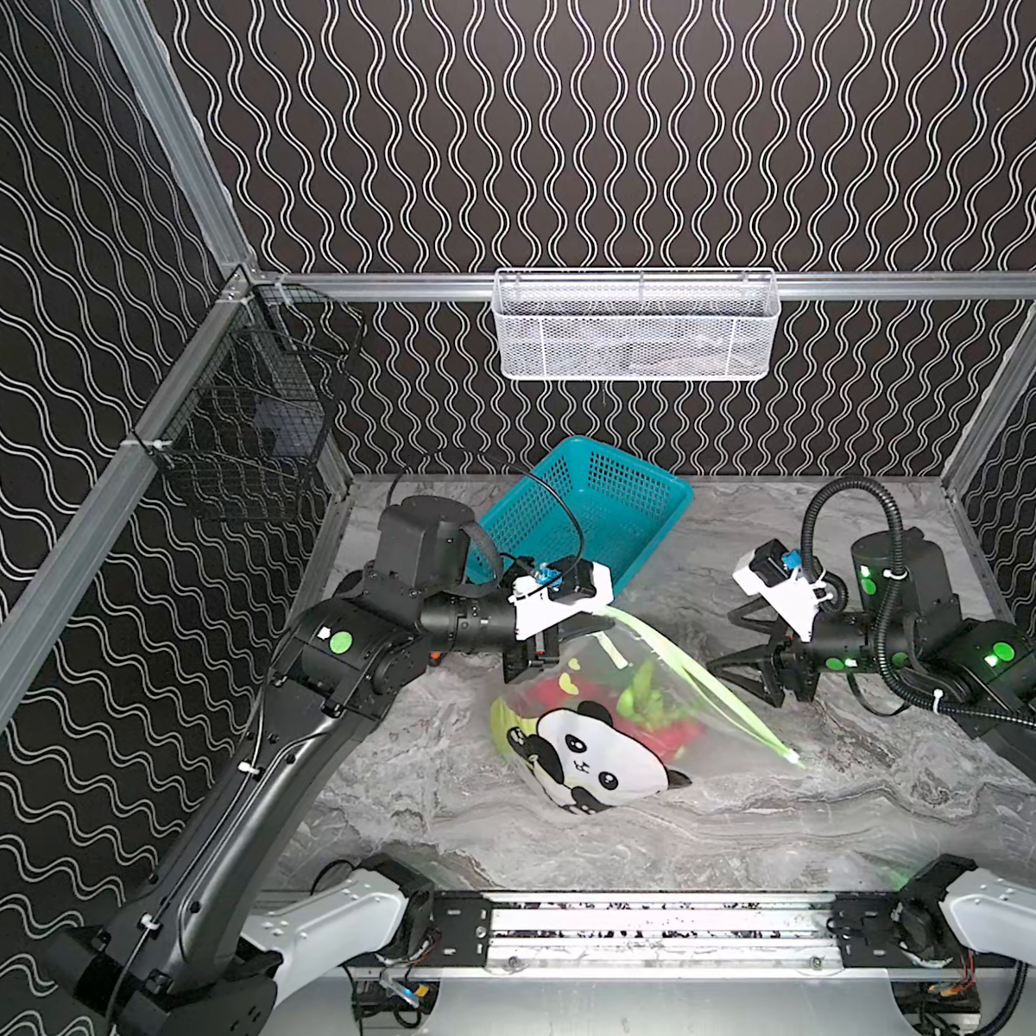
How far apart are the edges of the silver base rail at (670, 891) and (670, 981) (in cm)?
9.2
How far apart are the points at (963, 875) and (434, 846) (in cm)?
61.4
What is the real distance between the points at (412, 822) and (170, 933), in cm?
49.0
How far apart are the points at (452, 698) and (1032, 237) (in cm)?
106.8
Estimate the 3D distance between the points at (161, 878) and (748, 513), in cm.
98.1
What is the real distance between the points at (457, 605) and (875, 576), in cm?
34.5
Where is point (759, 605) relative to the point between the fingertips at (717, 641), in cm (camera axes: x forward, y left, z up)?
-0.6, -4.2, 3.9
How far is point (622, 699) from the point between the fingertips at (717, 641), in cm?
11.7
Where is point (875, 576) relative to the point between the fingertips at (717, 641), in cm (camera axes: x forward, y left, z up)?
-14.7, -10.6, 7.5
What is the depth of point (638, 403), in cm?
115.3
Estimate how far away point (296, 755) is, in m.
0.414
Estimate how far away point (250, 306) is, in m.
0.910
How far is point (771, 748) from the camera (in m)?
0.662
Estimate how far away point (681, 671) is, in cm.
62.3
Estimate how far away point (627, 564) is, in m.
0.997
